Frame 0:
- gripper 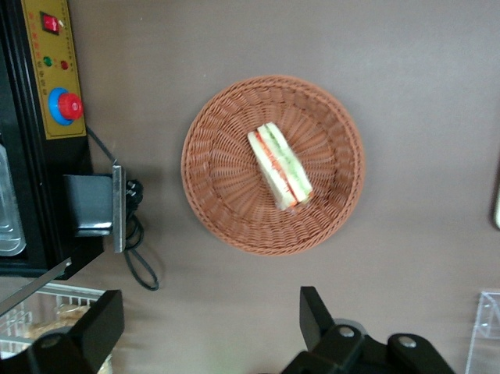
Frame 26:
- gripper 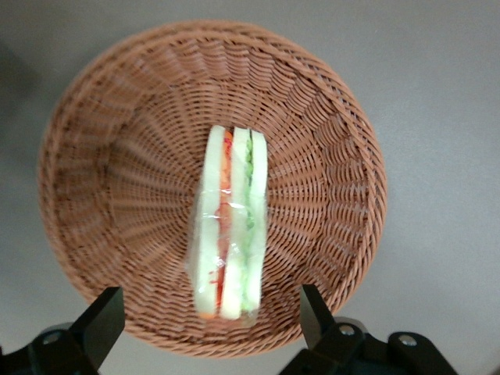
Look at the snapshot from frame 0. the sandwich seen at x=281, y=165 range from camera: 0.444 m.
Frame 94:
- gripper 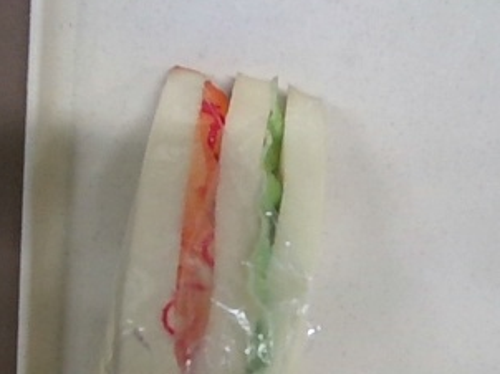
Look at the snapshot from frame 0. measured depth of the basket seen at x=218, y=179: 0.540 m.
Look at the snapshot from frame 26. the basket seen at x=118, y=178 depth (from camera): 0.292 m.
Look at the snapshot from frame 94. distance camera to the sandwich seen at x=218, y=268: 0.140 m.
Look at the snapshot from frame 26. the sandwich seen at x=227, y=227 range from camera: 0.212 m.
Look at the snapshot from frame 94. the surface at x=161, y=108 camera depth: 0.176 m.
